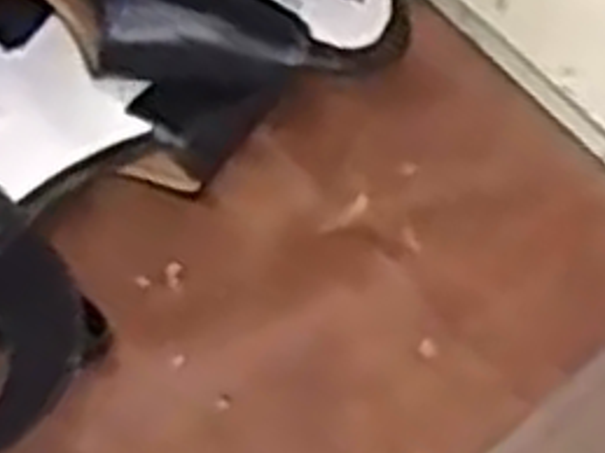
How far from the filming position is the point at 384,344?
1.662 feet

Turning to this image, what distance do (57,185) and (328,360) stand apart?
9.7 cm

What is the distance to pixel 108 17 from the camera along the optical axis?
490 millimetres

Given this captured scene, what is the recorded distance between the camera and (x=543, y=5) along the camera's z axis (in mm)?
565

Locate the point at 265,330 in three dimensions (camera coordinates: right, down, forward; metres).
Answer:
(-0.011, 0.032, 0.509)

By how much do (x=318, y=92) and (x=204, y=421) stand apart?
0.414ft

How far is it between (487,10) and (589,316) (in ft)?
0.387

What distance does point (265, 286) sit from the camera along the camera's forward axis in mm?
515

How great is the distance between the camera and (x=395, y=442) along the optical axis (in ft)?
1.606

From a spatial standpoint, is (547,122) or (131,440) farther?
(547,122)

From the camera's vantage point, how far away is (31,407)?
0.465 metres

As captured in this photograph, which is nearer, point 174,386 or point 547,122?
point 174,386

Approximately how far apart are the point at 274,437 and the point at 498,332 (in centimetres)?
7.7

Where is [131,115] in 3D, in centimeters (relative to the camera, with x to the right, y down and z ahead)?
(-5.2, -3.4, 50.7)

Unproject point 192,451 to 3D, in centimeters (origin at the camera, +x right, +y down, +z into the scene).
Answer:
(-3.2, 6.6, 48.7)

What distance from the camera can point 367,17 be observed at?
0.528 metres

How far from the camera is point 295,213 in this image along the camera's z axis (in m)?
0.528

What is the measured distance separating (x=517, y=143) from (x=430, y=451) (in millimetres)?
116

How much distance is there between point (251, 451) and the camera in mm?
488

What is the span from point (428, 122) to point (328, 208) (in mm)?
49
